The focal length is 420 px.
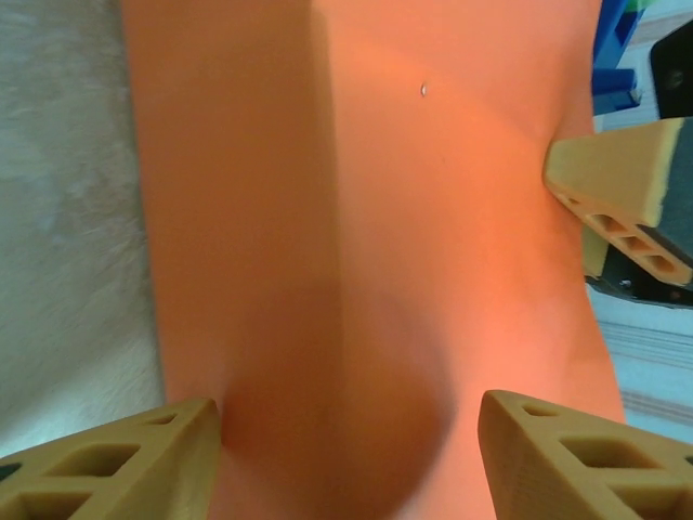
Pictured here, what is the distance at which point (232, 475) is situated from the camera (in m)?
0.098

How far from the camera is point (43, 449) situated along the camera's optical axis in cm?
7.0

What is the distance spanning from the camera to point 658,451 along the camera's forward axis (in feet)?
0.211

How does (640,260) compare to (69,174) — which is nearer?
(69,174)

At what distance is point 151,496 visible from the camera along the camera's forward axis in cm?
6.5

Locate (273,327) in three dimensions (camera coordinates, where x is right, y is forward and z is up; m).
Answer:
(-0.014, 0.088, -0.015)

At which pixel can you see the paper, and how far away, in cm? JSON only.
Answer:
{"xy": [412, 218], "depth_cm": 9.5}

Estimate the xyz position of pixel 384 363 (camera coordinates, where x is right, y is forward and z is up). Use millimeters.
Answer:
(9, 89, -22)

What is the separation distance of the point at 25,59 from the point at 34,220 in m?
0.034

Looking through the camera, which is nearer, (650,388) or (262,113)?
(262,113)

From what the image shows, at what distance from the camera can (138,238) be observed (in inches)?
4.37

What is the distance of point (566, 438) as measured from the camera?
0.071 meters

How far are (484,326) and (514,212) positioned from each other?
0.039m

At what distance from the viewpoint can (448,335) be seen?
0.104m

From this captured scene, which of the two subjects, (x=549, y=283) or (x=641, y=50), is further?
(x=641, y=50)

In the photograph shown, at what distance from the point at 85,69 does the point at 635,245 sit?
7.01 inches

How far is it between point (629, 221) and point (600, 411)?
0.078 meters

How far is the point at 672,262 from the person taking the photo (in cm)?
13.9
